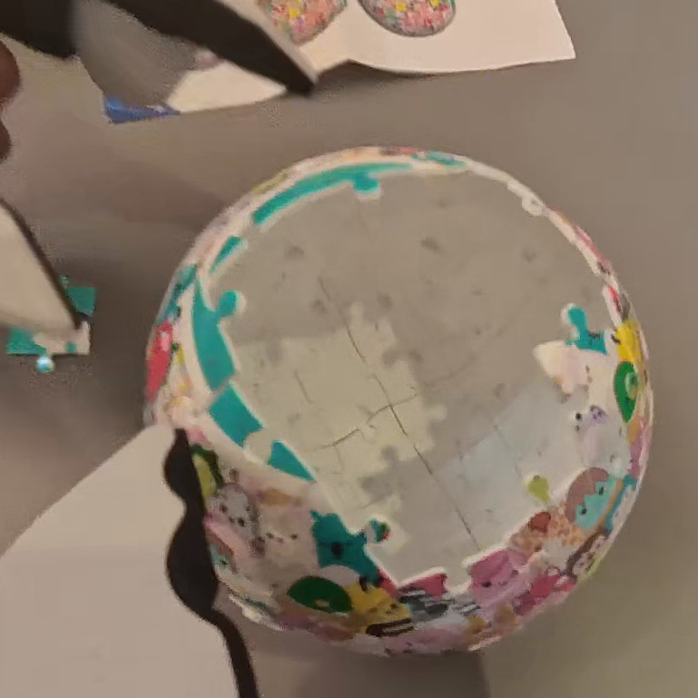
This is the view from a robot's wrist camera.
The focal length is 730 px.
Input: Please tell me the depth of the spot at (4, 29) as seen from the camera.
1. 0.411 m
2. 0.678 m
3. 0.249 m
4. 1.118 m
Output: 3. 0.249 m
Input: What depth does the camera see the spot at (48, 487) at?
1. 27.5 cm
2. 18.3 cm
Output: 1. 27.5 cm
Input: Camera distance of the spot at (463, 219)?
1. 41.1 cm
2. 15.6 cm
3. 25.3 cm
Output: 2. 15.6 cm
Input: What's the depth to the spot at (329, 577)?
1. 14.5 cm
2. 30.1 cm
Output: 1. 14.5 cm
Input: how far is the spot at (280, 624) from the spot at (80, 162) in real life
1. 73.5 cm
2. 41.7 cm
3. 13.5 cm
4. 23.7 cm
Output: 4. 23.7 cm
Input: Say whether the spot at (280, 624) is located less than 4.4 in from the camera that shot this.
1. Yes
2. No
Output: 2. No
